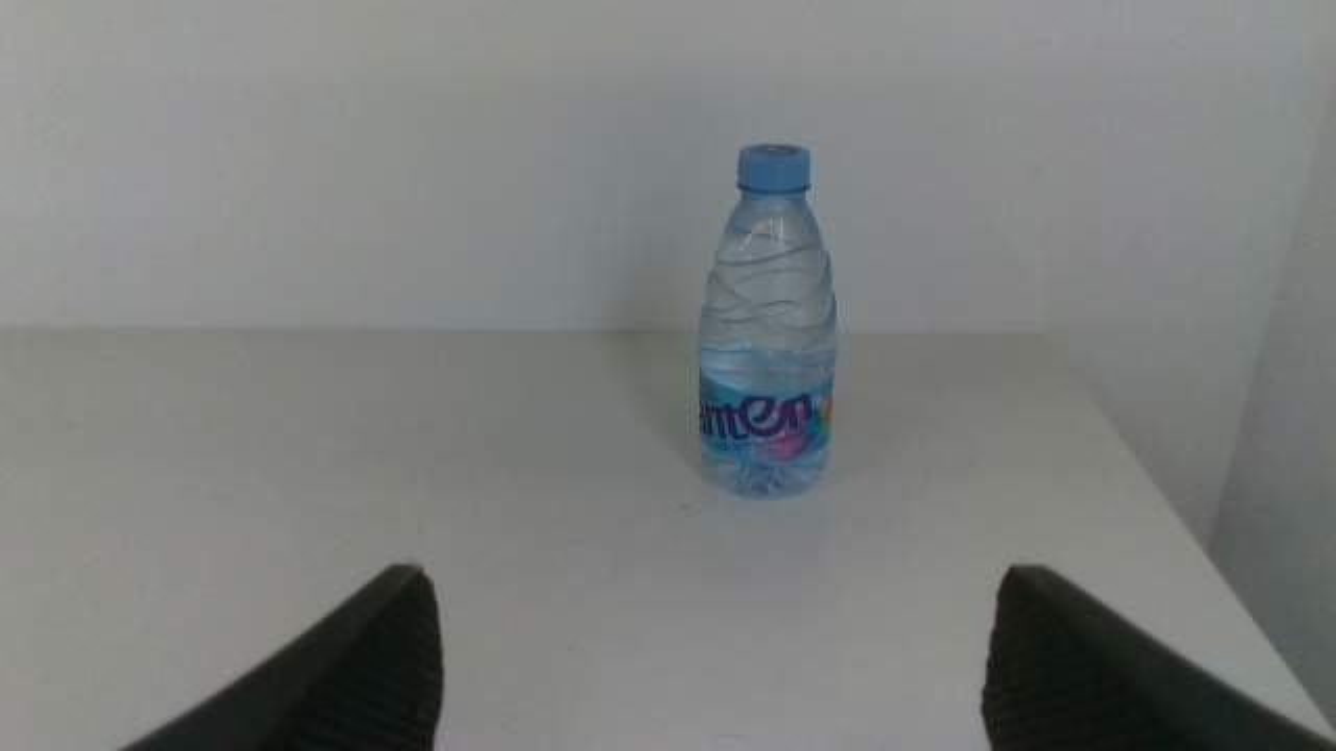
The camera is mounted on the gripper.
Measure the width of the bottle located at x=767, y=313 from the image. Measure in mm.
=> 63 mm
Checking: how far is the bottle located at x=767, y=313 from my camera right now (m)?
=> 0.422 m
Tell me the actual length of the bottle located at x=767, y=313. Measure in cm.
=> 16.5 cm
